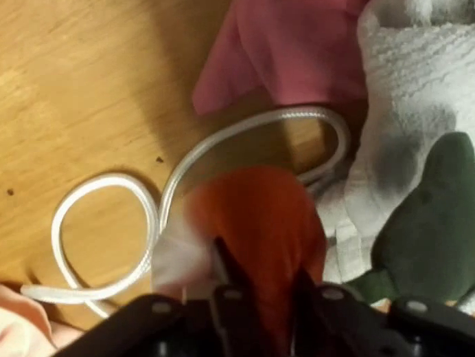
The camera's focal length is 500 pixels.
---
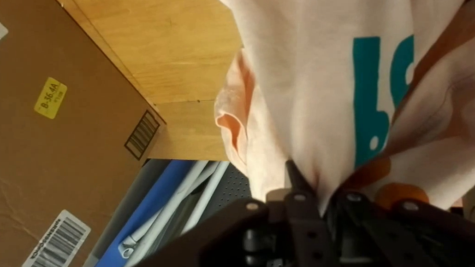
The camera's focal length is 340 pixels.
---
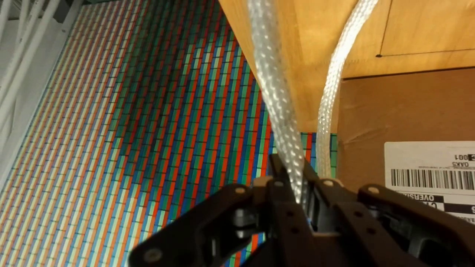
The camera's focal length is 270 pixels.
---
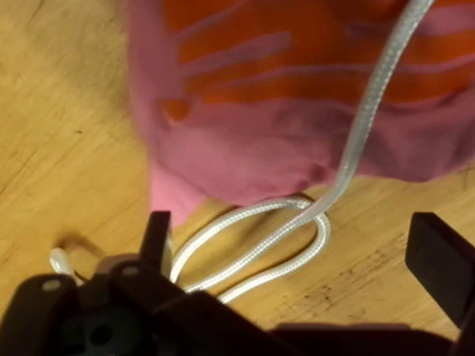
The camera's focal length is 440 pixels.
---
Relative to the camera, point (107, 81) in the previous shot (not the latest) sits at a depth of 42.0 in.
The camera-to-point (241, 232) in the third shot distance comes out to 4.8 in.
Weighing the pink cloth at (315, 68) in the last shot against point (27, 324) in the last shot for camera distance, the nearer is point (27, 324) in the last shot.
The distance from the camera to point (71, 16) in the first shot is 9.2 in.
